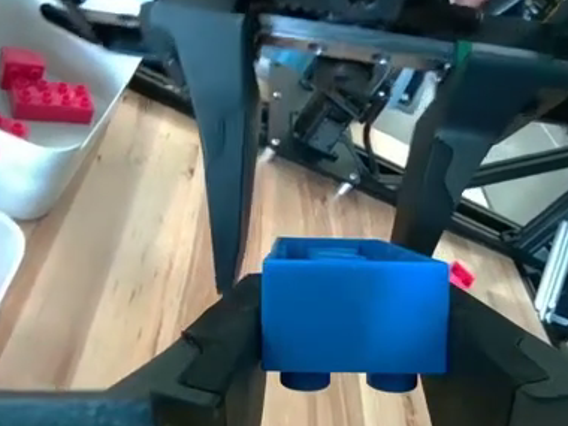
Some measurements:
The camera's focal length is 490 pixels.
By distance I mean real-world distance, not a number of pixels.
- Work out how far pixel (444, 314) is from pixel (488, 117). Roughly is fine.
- 11 centimeters.
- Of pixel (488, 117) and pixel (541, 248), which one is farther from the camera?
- Pixel (541, 248).
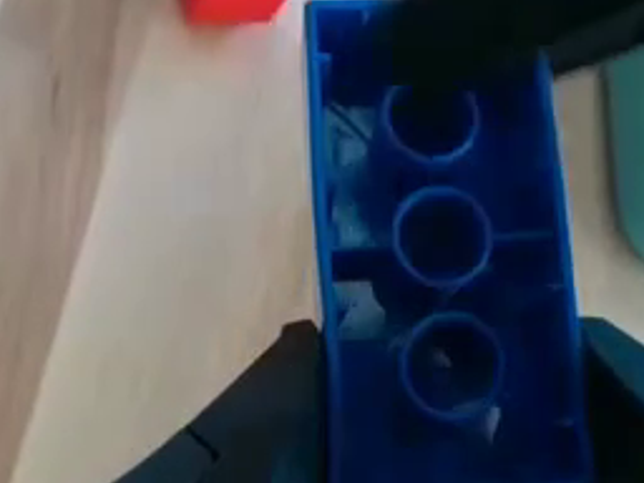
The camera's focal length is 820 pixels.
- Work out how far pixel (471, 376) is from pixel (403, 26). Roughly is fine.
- 4 centimeters.
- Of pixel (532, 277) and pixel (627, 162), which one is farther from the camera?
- Pixel (627, 162).
